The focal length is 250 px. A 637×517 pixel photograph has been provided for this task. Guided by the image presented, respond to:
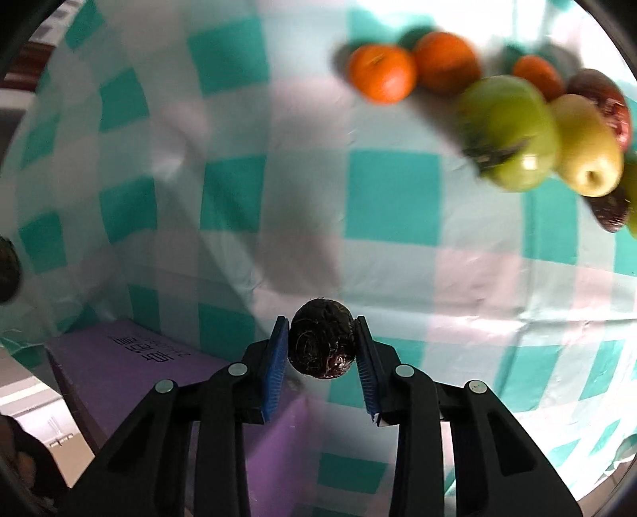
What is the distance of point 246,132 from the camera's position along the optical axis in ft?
0.52

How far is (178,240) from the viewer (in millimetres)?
183

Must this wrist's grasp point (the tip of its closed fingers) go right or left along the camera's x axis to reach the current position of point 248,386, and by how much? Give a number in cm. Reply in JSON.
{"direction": "left", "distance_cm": 2.4}

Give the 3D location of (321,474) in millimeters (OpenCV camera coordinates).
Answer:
(1, 189, 159)

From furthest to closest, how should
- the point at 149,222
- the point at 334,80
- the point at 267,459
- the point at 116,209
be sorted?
the point at 149,222 → the point at 116,209 → the point at 334,80 → the point at 267,459

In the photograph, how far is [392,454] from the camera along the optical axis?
0.462ft

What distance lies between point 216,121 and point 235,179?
0.183ft

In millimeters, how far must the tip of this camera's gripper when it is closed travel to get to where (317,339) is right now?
23

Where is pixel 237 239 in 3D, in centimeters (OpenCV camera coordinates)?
(-5.8, -1.7, 16.5)

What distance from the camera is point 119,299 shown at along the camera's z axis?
0.21 m

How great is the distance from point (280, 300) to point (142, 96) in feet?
0.71

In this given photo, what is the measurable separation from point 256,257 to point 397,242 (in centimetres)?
9.2

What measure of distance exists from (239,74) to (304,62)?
4.9cm

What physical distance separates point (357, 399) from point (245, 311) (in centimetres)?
10.0

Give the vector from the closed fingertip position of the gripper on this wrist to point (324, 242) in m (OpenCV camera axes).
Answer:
(0.001, -0.049, 0.018)

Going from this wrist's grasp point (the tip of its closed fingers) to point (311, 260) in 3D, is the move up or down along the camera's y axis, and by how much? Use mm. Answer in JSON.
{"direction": "up", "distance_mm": 38}

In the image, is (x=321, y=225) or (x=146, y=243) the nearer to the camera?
(x=321, y=225)

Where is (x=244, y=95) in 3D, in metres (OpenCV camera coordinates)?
(-0.057, -0.127, 0.147)

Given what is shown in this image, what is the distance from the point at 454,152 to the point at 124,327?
316 millimetres

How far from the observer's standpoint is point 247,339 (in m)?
0.17

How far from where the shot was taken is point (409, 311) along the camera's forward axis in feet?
0.45

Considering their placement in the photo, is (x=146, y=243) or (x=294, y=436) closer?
(x=294, y=436)

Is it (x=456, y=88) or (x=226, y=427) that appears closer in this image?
(x=226, y=427)

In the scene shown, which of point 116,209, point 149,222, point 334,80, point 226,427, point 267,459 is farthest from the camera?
point 149,222

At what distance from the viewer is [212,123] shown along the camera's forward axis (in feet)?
0.52

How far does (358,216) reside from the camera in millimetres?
141

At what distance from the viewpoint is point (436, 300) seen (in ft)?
0.43
